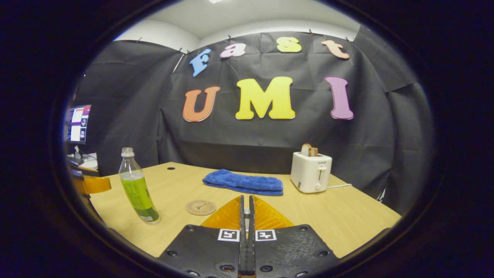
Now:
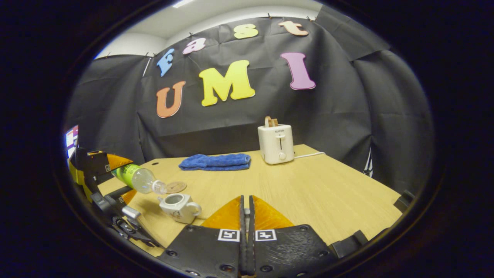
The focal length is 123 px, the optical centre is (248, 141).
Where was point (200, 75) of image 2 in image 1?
[238, 84]
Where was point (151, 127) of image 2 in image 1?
[173, 128]
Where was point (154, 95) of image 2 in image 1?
[182, 94]
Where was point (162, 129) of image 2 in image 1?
[186, 134]
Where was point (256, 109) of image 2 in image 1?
[294, 132]
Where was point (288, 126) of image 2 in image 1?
[330, 158]
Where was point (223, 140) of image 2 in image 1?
[253, 158]
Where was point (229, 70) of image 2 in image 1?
[270, 85]
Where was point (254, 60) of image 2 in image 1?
[297, 78]
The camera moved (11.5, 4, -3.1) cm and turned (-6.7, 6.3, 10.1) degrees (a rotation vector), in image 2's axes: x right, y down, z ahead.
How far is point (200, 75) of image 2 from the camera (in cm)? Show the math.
Same point in image 1: (238, 84)
Lens distortion: too large to triangulate
Depth ≈ 73.6 cm
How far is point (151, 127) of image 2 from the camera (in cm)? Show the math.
Same point in image 1: (173, 128)
Lens distortion: too large to triangulate
Depth ≈ 81.9 cm
